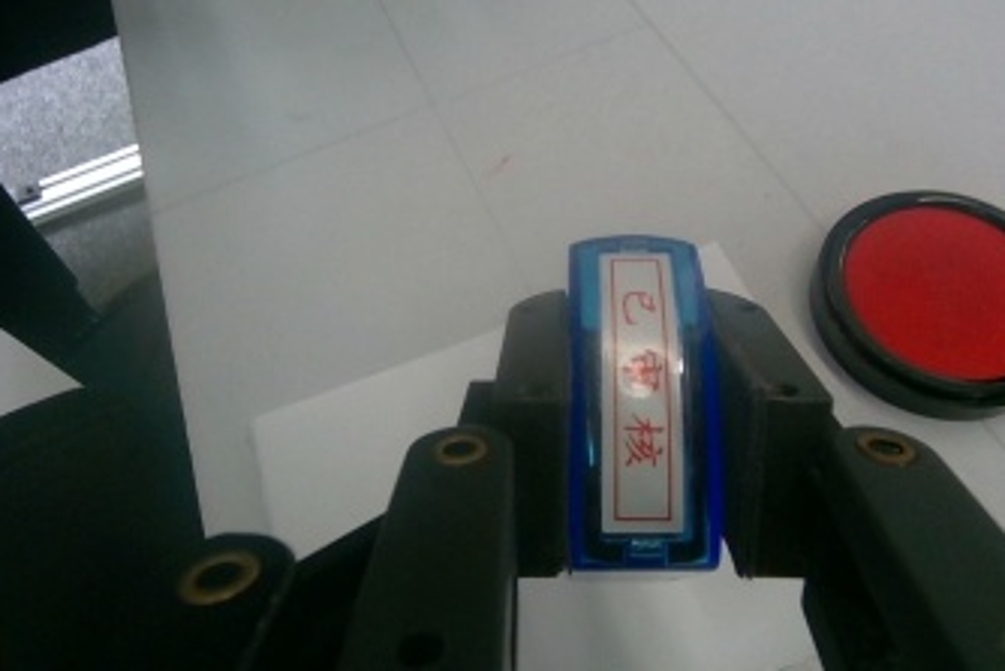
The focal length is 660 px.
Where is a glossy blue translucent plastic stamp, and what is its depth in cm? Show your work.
Position in the image: (642, 407)
Edges: (643, 238), (646, 566)
Size in pixels = sqrt((646 - 643)^2 + (566 - 238)^2) = 328 px
True size ≈ 4.5 cm
Depth = focal length * true size / size in pixels = 660 * 4.5 / 328 = 9.1 cm
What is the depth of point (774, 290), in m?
0.198
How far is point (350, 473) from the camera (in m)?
0.179
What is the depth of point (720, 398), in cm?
8.5
